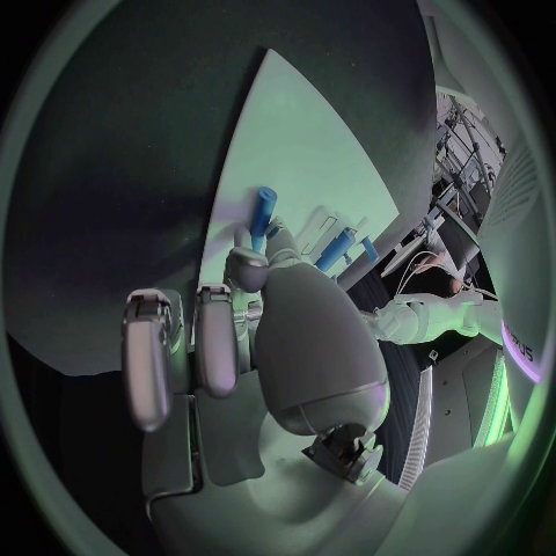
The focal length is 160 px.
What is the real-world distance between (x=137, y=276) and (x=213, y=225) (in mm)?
87

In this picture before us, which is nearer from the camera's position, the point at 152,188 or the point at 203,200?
the point at 152,188

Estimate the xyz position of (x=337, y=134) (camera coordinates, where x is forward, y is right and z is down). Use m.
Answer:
(0.099, 0.051, -0.092)

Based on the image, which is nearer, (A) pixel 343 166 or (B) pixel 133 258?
(B) pixel 133 258

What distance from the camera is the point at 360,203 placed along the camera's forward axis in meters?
0.185

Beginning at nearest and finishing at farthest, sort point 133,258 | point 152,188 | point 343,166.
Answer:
point 152,188
point 133,258
point 343,166

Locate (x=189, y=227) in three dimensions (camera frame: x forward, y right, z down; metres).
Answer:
(0.110, -0.066, -0.031)

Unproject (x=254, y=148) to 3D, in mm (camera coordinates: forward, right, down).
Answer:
(86, -12, -65)

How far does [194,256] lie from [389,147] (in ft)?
0.773

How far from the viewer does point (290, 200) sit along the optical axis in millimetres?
134

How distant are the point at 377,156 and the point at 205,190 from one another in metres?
0.178

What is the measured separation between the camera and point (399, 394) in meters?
1.334

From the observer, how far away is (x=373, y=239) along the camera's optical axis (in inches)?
12.41

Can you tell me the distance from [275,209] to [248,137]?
0.196 feet

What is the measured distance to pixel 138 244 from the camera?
95mm

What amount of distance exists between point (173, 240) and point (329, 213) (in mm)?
152

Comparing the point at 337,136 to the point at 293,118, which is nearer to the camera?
the point at 293,118

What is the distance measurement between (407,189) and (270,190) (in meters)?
0.300

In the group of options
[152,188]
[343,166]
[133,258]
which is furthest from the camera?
[343,166]

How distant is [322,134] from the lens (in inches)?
3.77

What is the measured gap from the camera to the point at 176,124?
0.189 ft

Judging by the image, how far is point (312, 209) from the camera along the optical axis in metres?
0.154

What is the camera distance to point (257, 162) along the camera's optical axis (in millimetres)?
94
